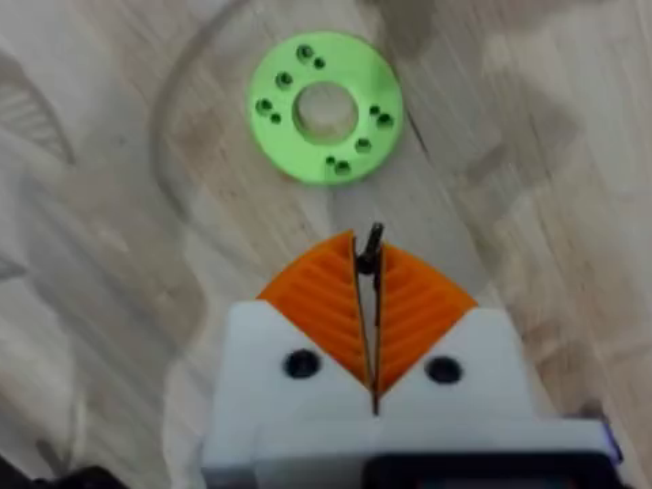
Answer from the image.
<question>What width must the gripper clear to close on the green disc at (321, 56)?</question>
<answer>8.8 centimeters</answer>
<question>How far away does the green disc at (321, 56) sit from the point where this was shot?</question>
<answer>26.9 centimeters</answer>
